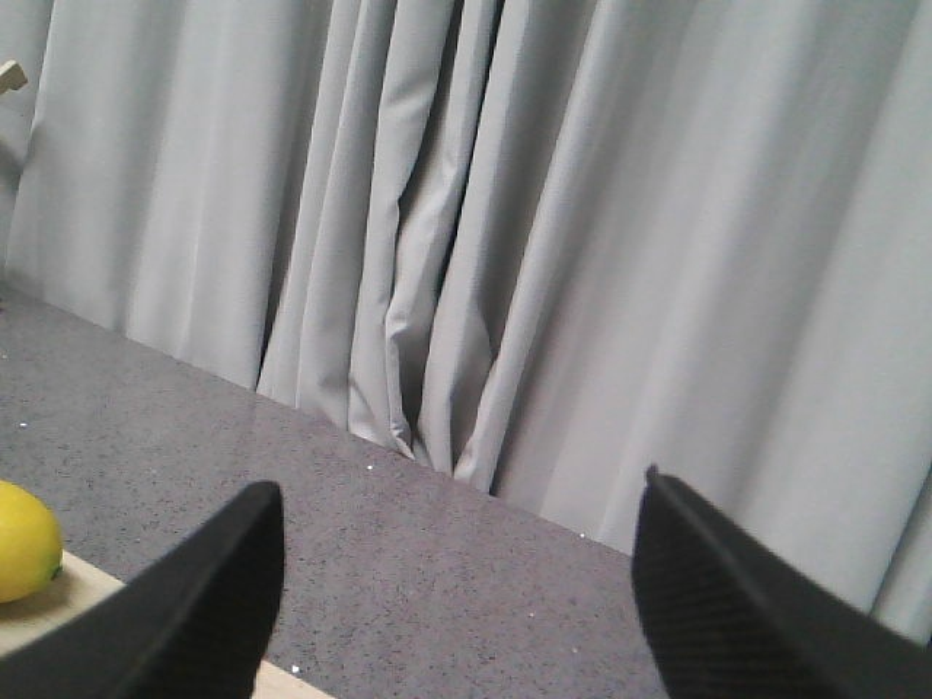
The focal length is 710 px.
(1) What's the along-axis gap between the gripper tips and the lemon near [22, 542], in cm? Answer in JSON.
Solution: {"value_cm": 22.7}
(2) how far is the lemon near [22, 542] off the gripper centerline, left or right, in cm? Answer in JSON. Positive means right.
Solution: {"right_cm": -23.8}
